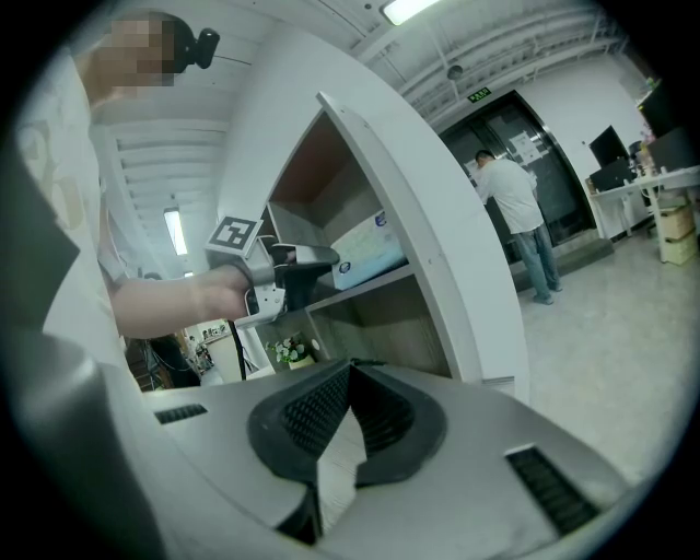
Question: please estimate depth for point <434, 346>
I need it in mm. Tell me briefly.
Answer: That's 317 millimetres.

Question: Roughly how far is point <351, 351> from point <340, 283> in the actual scene in mm? Tell me briefly.
Answer: Roughly 212 millimetres in a straight line.

Question: How far from the camera would you say point <345, 310> is in mm? Tell me briefly.
Answer: Approximately 415 millimetres.

